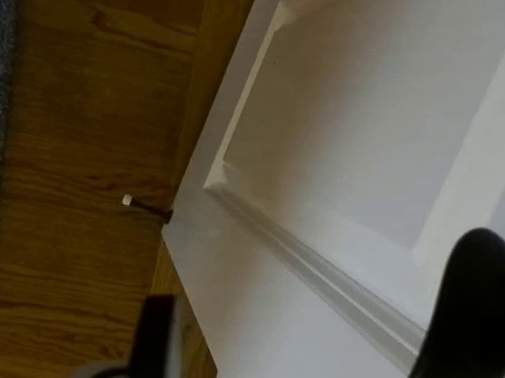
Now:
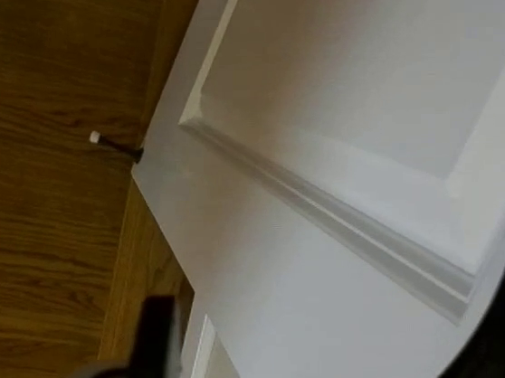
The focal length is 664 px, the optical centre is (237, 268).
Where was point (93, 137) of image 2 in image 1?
[126, 200]
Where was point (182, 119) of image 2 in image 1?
[206, 184]
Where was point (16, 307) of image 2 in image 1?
[51, 360]
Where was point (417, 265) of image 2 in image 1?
[389, 327]
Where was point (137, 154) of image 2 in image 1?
[166, 215]
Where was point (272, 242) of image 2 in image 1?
[275, 303]
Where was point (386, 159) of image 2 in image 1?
[369, 229]
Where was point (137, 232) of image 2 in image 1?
[166, 289]
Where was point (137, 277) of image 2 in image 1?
hidden
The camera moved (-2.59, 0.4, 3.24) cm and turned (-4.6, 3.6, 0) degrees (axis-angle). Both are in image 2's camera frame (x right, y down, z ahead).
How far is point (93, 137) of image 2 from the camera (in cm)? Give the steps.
Match in image 1: (126, 200)
Lens distortion: small
Without the rotation = (126, 200) rotated by (4.6, -3.6, 0) degrees = (81, 144)
Shift in x = 81 − 93 = -12 px
Pixels from centre = 81 − 237 = -156 px
Depth = (focal length × move right − pixels from centre × move ahead) ÷ shift = (664 × (-2.59) − (-156) × 3.24) ÷ (-12) = (-1719.76 − (-505.44)) ÷ (-12) = -1214.32 ÷ (-12) = 101.2 cm
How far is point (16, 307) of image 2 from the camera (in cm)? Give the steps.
Match in image 1: (51, 360)
Lens distortion: small
Without the rotation = (51, 360) rotated by (4.6, -3.6, 0) degrees = (7, 307)
Shift in x = 7 − 16 = -9 px, too small to triangulate
Depth ≈ 106.7 cm
